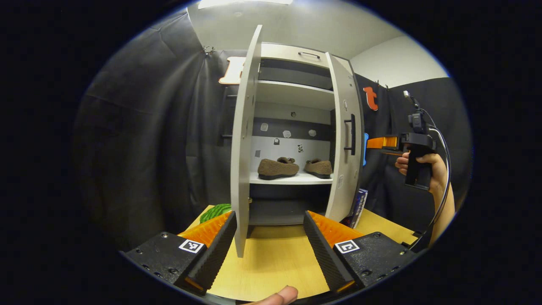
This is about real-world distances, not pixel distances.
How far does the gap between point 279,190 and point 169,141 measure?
639 mm

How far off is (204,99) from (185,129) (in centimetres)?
25.5

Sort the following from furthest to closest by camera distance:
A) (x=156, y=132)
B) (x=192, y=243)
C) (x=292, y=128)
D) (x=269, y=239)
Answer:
(x=292, y=128)
(x=269, y=239)
(x=156, y=132)
(x=192, y=243)

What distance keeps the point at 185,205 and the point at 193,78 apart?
0.892 m

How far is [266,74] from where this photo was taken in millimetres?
620

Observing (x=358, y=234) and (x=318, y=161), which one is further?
(x=318, y=161)

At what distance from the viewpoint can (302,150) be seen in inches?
29.74

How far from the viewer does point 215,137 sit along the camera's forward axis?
2.532 feet

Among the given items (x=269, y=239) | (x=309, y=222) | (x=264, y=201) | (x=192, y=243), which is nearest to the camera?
(x=192, y=243)

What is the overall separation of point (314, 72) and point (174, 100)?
732 millimetres

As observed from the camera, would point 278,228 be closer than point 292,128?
Yes

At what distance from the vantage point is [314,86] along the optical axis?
27.88 inches

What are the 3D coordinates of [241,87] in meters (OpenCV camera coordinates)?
(-0.054, -0.140, 0.221)

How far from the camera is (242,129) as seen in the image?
0.237 meters

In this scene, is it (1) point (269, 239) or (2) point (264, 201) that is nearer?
(1) point (269, 239)

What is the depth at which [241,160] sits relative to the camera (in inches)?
9.38

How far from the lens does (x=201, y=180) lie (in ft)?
2.448

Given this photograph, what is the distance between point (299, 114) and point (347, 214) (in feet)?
2.113

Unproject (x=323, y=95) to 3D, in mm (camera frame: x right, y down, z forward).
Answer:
(247, -309, 548)

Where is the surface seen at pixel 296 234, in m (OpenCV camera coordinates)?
(0.121, 0.423, 0.518)

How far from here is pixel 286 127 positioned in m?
0.737

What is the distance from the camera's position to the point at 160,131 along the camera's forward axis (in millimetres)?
430

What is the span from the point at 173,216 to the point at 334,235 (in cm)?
70.9
